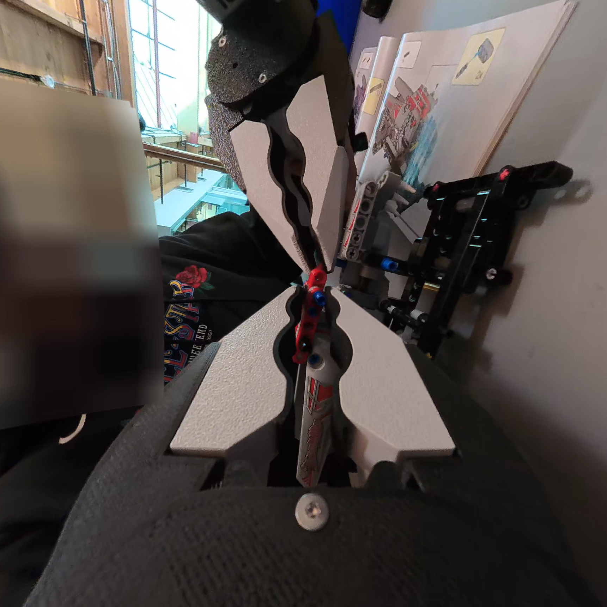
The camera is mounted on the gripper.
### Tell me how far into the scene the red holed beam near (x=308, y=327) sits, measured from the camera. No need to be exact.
Its depth is about 14 centimetres.

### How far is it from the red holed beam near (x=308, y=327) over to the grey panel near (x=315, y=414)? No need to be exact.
I get 5 centimetres.

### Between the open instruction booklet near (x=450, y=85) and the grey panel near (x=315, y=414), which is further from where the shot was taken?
The open instruction booklet.

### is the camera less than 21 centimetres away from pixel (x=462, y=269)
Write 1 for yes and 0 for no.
1

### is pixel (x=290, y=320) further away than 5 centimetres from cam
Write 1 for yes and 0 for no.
1

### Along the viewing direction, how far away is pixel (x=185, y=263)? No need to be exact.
44 centimetres.

